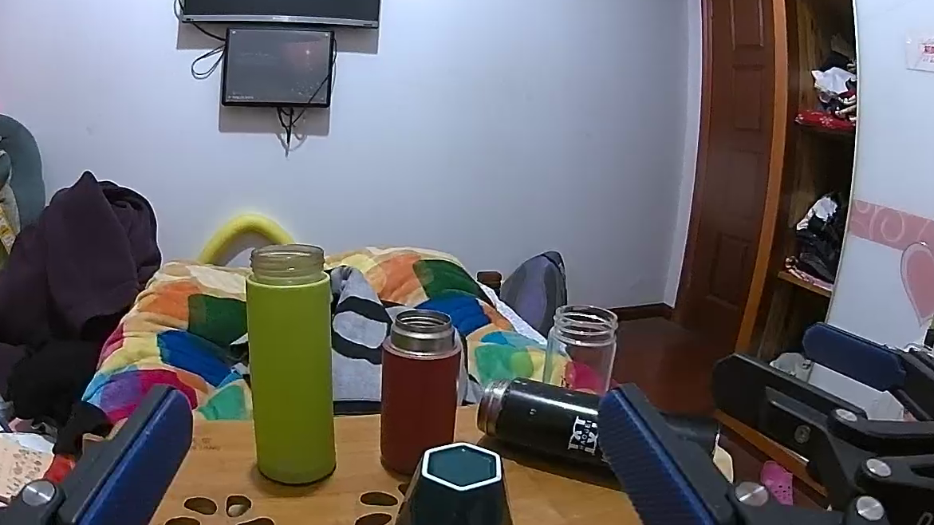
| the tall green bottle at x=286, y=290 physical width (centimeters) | 6 |
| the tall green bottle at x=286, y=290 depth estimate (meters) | 0.32 |
